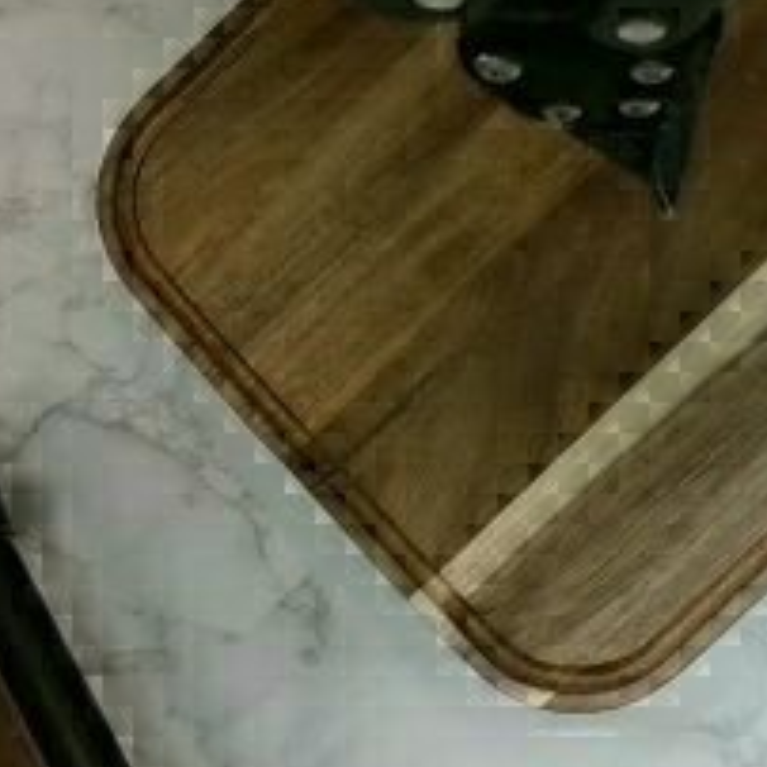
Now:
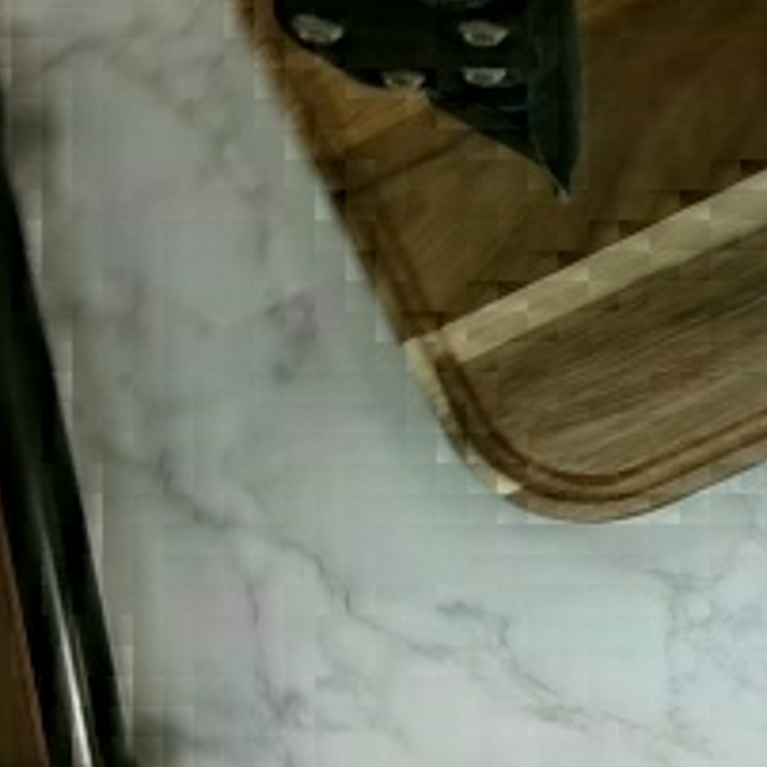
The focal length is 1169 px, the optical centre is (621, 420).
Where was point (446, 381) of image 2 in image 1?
[457, 618]
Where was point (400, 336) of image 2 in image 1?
[405, 591]
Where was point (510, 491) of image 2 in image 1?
[545, 701]
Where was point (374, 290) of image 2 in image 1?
[371, 558]
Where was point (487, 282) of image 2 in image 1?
[468, 523]
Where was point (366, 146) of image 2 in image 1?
[329, 428]
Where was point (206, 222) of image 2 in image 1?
[203, 542]
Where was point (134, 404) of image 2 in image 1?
[186, 727]
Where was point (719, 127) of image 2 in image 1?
[626, 320]
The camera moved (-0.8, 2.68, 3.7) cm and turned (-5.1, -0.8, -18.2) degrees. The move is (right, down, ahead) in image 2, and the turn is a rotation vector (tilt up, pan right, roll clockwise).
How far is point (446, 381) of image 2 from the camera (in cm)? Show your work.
Same point in image 1: (457, 618)
Lens distortion: small
Corrected for the turn = (457, 618) rotated by (5.1, 0.8, 18.2) degrees = (438, 456)
Shift in y = 456 − 381 = 75 px
Pixels from centre = 456 − 420 = 36 px
Depth = (focal length × move down − pixels from centre × move ahead) ÷ shift = (1169 × 2.68 − 36 × 3.7) ÷ 75 = (3132.92 − 133.2) ÷ 75 = 2999.72 ÷ 75 = 40.0 cm
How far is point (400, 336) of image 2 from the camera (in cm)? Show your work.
Same point in image 1: (405, 591)
Lens distortion: small
Corrected for the turn = (405, 591) rotated by (5.1, 0.8, 18.2) degrees = (397, 415)
Shift in y = 415 − 336 = 79 px
Pixels from centre = 415 − 420 = -5 px
Depth = (focal length × move down − pixels from centre × move ahead) ÷ shift = (1169 × 2.68 − (-5) × 3.7) ÷ 79 = (3132.92 − (-18.5)) ÷ 79 = 3151.42 ÷ 79 = 39.9 cm
